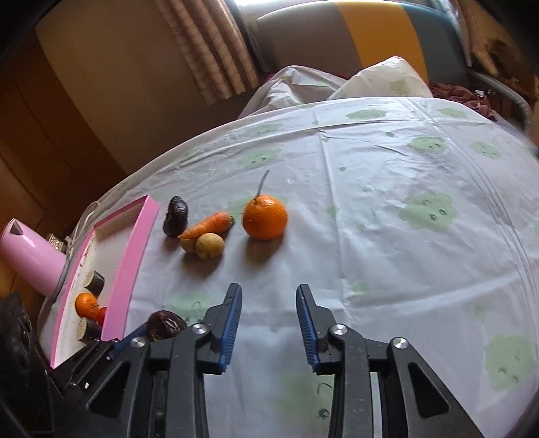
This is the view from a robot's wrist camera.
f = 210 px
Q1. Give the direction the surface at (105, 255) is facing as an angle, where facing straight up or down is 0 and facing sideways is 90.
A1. 2 deg

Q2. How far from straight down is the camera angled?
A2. 46 deg

